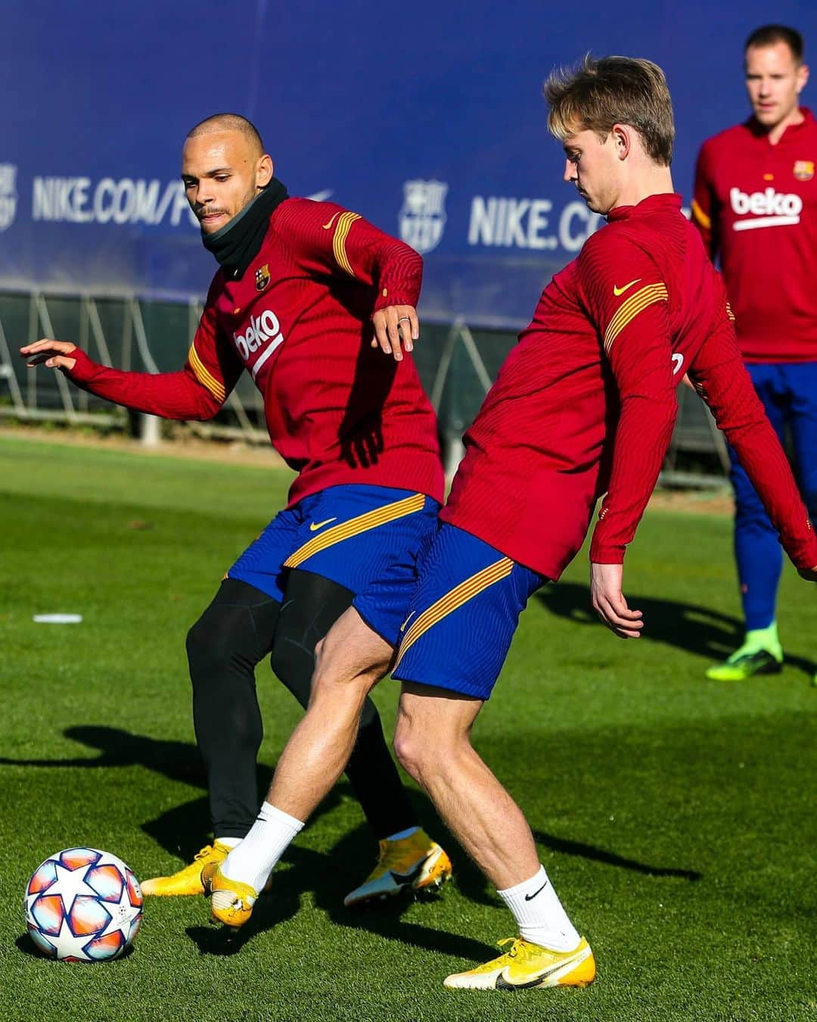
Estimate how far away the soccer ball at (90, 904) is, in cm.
760.2
